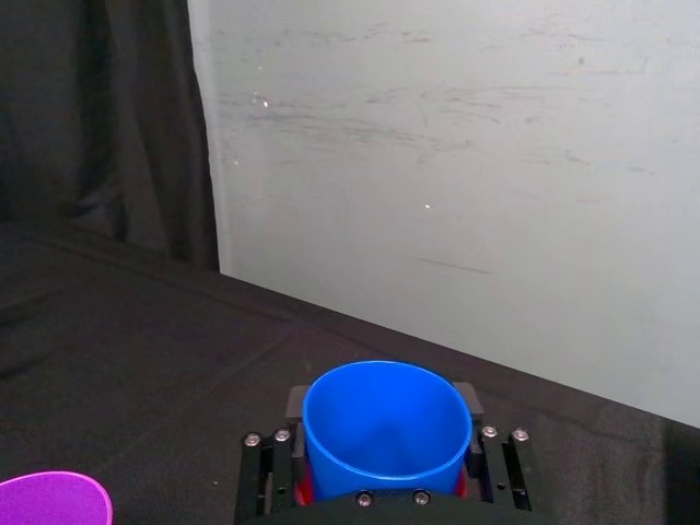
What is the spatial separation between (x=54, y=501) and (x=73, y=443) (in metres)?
0.134

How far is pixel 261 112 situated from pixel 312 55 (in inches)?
5.66

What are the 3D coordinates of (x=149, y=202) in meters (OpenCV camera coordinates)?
(-0.392, -0.127, 0.820)

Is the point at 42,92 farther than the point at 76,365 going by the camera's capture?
Yes

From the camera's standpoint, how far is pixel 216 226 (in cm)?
89.1

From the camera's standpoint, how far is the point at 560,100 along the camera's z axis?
1.736 ft

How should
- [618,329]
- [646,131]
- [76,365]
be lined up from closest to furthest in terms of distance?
[76,365] → [646,131] → [618,329]

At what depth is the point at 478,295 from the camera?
0.671 metres

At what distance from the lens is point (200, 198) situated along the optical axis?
841mm

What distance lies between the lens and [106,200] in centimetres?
78.2

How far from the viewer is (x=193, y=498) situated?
242 millimetres

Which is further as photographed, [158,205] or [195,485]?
[158,205]

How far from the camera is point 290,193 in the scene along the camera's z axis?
0.796 metres

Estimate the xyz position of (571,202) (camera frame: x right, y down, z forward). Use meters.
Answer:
(0.284, -0.087, 0.561)

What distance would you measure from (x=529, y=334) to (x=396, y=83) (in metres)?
0.423

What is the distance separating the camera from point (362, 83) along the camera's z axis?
0.656m

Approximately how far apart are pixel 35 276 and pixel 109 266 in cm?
7.8

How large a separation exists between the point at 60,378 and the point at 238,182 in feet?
1.896

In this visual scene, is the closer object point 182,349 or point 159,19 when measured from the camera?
point 182,349

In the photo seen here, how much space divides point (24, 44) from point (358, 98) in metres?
0.501

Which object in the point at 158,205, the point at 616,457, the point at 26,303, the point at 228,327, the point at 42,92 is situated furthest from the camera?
the point at 158,205

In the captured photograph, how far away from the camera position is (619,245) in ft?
1.797

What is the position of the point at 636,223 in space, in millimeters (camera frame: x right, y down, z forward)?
(350, -57, 530)
